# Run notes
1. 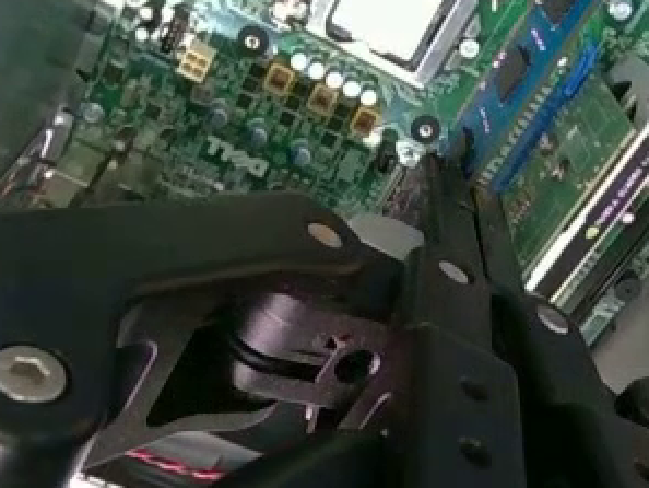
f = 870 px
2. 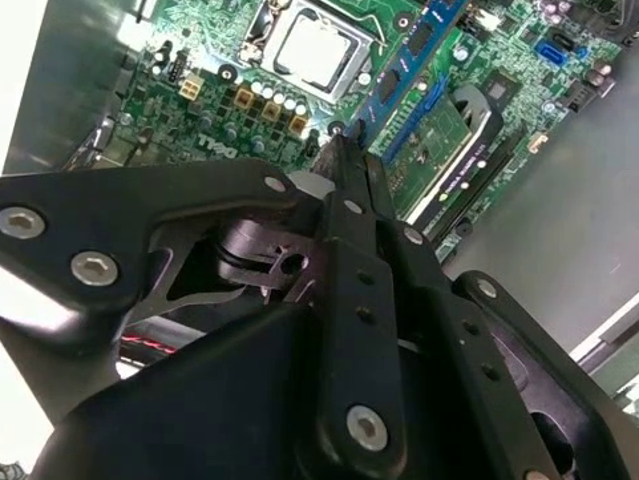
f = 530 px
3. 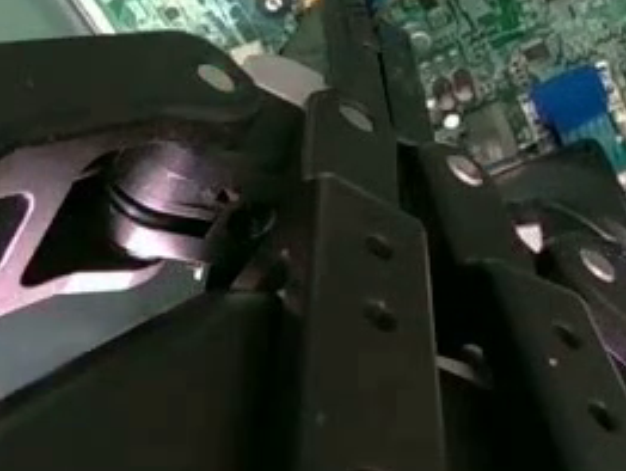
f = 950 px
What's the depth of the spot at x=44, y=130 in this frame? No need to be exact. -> around 9 cm
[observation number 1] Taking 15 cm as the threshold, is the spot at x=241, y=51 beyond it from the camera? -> yes
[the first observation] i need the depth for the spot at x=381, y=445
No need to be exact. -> around 9 cm
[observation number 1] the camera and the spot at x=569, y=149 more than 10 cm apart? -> yes
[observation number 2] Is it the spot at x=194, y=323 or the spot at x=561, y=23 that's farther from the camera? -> the spot at x=561, y=23
